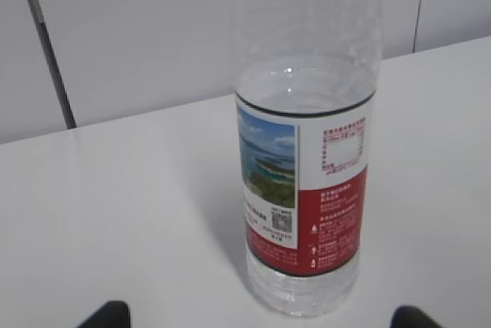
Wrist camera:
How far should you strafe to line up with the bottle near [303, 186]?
Right: 0.7 in.
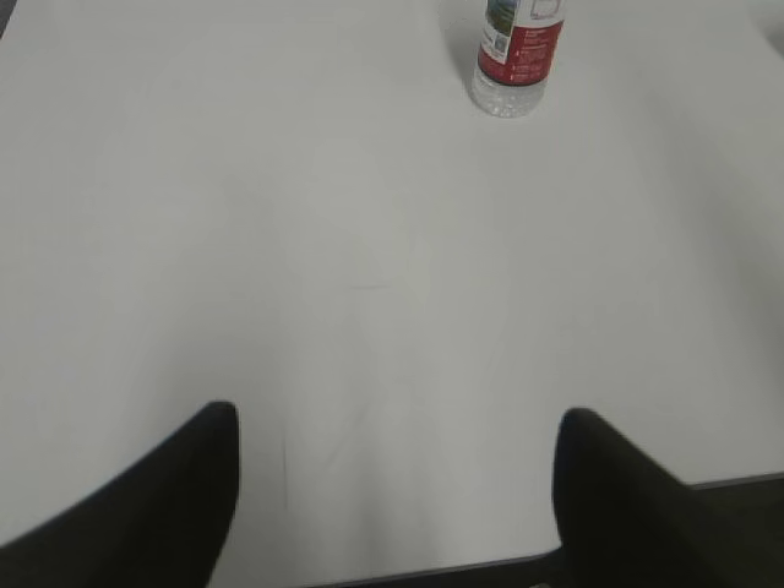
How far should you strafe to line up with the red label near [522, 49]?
Right: 3.7 in.
